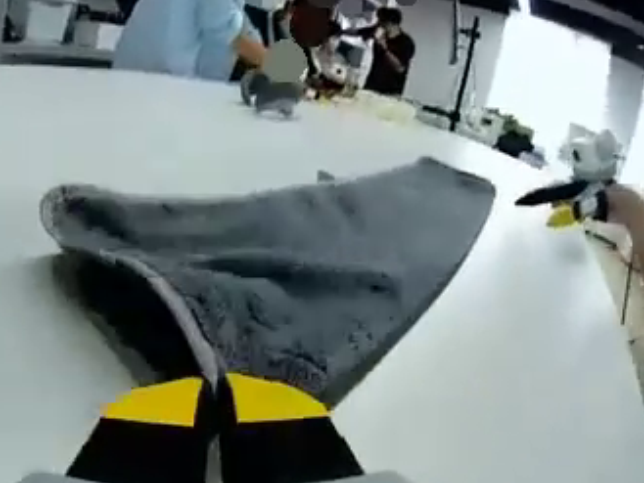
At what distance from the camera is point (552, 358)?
0.28 m

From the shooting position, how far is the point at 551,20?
4662 millimetres

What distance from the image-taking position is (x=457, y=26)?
2.00 metres

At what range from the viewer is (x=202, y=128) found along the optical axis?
1.934 feet

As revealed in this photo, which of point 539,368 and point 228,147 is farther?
point 228,147

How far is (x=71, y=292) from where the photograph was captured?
7.25 inches

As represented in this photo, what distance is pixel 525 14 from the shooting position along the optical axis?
4744mm

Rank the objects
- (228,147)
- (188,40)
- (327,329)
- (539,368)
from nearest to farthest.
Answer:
(327,329)
(539,368)
(228,147)
(188,40)

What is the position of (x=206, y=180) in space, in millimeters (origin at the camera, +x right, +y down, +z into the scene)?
(-114, -60, 392)

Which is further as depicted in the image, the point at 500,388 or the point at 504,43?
the point at 504,43

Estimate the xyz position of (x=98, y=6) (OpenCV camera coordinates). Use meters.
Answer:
(-1.448, -1.580, 2.144)

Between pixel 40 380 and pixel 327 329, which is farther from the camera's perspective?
pixel 327 329

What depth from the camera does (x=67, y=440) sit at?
11.5 centimetres

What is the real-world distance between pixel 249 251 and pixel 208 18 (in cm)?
116.1

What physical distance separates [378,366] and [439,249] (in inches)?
7.61

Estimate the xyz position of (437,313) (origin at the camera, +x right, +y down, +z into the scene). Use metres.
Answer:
(0.087, 0.054, 0.296)

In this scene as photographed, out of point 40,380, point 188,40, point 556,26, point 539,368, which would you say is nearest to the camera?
point 40,380

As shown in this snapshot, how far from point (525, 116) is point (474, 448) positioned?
6.02 metres

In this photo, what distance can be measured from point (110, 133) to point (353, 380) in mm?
406

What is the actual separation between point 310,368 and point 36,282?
0.15m

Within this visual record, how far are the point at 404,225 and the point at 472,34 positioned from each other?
2314 mm

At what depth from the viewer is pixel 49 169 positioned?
11.72 inches

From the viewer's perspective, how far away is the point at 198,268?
0.666 feet
